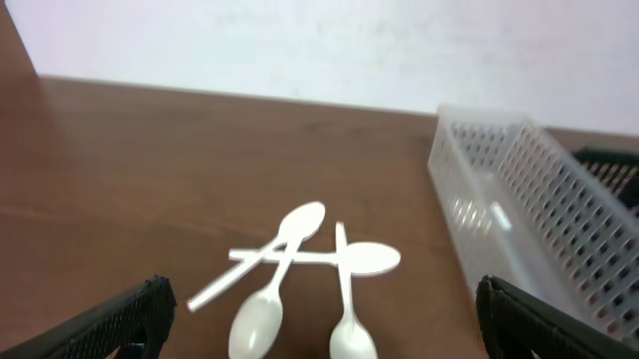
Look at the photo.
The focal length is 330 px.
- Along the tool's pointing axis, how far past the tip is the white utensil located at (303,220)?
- 224mm
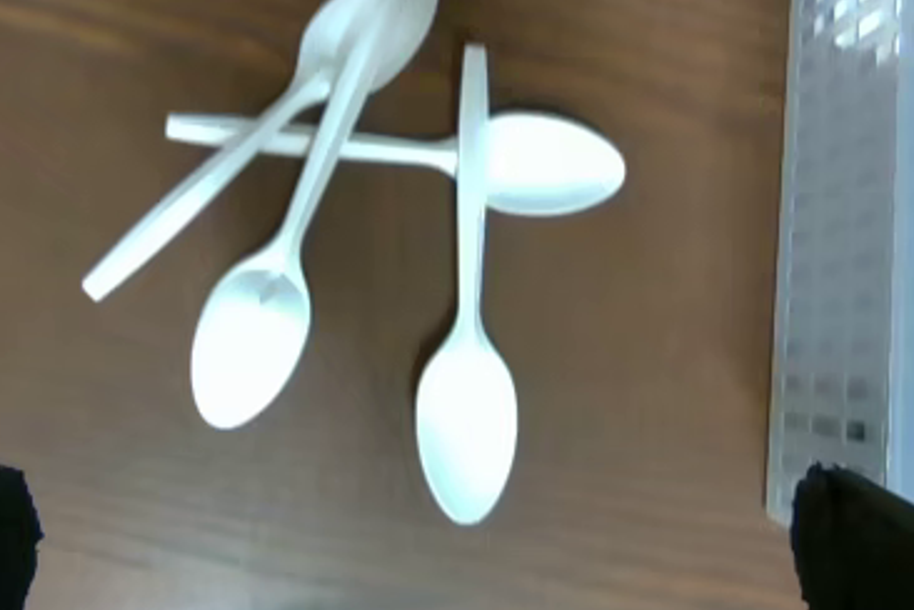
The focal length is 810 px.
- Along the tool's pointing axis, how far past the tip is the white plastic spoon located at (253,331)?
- 164mm
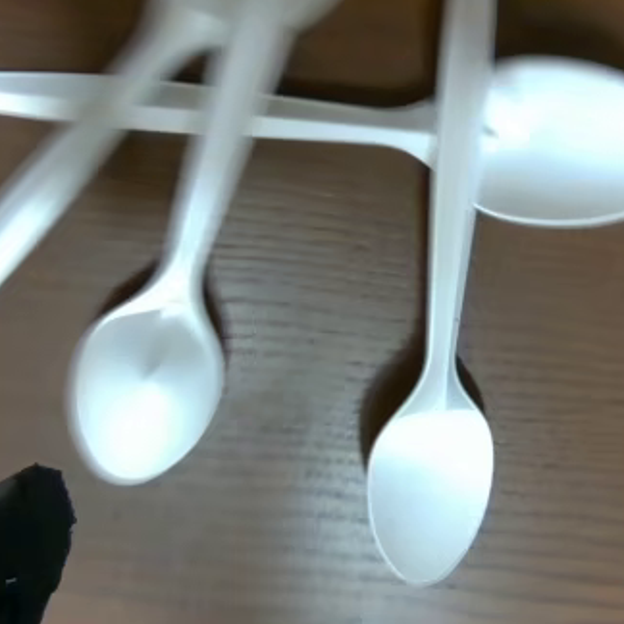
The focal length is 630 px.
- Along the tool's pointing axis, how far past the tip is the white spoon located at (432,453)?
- 60mm
